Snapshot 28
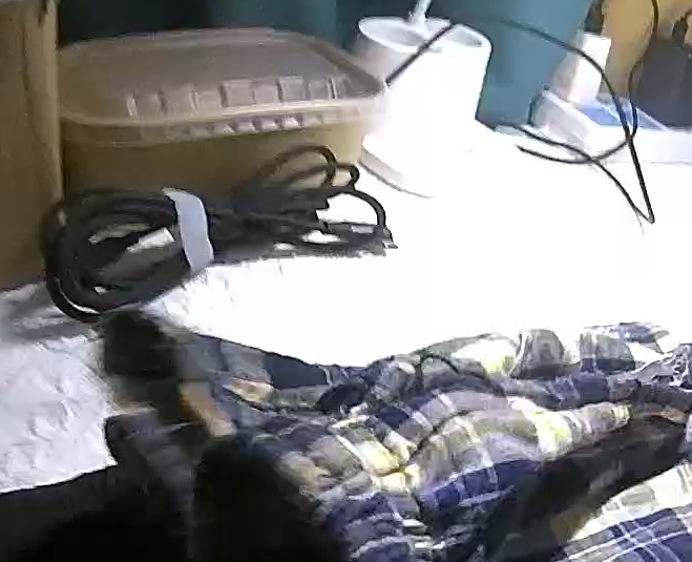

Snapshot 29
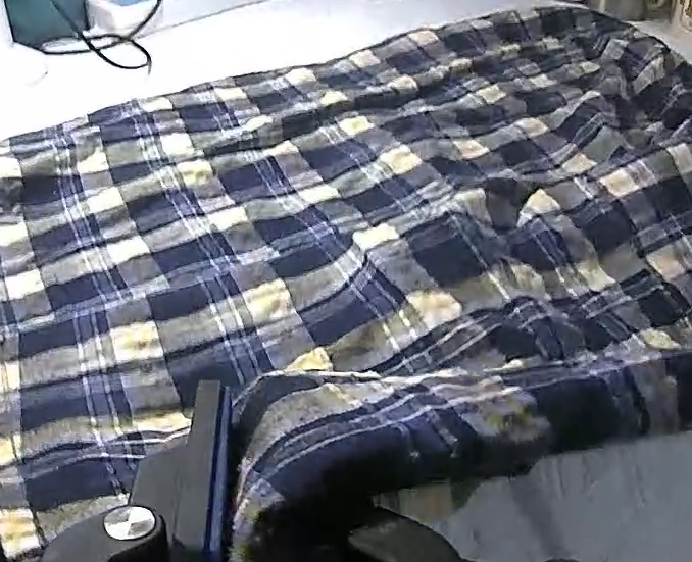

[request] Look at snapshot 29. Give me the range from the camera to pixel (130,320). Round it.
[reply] 22 cm or so.
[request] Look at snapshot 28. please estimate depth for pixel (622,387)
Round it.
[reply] 16 cm, roughly.
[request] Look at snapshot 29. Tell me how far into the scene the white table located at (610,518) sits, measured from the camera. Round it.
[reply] It's about 19 cm away.
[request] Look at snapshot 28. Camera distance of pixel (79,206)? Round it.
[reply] It's about 23 cm away.
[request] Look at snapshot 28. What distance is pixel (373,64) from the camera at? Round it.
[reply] It's about 35 cm away.
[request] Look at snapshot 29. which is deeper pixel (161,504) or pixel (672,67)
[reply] It would be pixel (672,67).
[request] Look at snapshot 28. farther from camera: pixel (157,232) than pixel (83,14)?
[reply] nope
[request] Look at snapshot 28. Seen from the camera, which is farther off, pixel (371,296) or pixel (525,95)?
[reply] Probably pixel (525,95).
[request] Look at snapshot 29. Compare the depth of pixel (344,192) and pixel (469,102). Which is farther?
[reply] It would be pixel (469,102).
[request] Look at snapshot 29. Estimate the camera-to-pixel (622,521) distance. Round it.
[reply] Close to 19 cm.
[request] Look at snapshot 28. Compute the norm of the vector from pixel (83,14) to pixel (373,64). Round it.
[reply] Roughly 17 cm.
